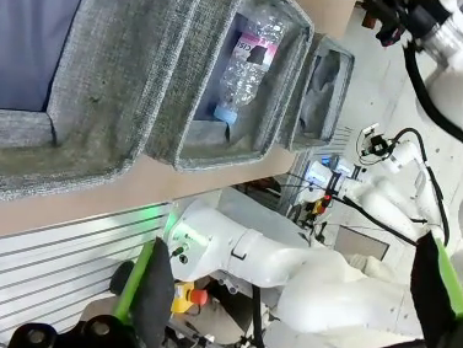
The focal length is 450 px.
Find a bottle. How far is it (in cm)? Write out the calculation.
Location: (260, 37)
Edge pixels: (231, 57), (265, 72)
Span in pixels = sqrt((265 - 231)**2 + (72 - 57)**2) = 37 px
Actual span ~ 5.0 cm
Depth = focal length * actual span / span in pixels = 450 * 5.0 / 37 = 60.8 cm
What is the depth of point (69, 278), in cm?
69.4
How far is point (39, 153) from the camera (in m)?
0.328
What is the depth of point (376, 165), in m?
2.253
